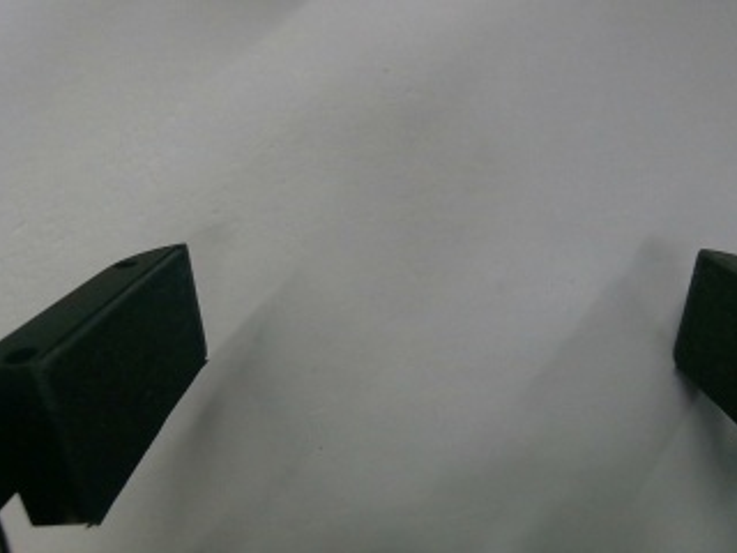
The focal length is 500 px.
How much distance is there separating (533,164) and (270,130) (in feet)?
0.216

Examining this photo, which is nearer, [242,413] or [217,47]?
[242,413]

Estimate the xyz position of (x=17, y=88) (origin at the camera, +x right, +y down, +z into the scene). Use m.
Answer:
(-0.098, -0.053, 0.147)

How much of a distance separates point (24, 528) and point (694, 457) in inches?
4.99

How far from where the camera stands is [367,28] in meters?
0.135

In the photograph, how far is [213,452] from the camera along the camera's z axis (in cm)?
10.6

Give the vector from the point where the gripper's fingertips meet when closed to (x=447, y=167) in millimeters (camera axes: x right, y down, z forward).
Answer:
(1, -28, 7)

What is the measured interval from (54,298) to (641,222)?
13.7 cm

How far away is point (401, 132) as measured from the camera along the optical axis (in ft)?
0.403

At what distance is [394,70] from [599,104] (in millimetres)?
52

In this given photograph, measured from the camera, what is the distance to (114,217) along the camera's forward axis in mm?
128

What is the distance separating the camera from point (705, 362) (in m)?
0.080

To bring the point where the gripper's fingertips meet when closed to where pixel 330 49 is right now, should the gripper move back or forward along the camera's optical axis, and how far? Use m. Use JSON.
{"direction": "forward", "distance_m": 0.024}

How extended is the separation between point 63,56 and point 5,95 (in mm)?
19

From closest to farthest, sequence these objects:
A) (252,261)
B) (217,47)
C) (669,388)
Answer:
(669,388)
(252,261)
(217,47)

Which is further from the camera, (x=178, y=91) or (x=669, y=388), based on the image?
(x=178, y=91)

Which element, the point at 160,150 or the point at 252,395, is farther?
the point at 160,150

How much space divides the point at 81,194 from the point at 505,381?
0.114 meters

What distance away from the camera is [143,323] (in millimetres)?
70

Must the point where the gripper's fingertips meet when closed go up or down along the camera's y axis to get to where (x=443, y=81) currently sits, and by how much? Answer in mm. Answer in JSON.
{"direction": "up", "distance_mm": 51}

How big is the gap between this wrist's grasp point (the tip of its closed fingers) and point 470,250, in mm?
9

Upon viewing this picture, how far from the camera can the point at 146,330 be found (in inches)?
2.79

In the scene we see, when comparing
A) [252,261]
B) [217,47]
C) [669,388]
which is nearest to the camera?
[669,388]

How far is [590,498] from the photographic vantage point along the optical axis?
0.092m

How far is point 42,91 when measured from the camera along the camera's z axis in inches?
5.72

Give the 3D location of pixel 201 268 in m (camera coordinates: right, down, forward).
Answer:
(-0.039, -0.002, 0.120)

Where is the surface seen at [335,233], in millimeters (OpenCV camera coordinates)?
(-7, -10, 117)
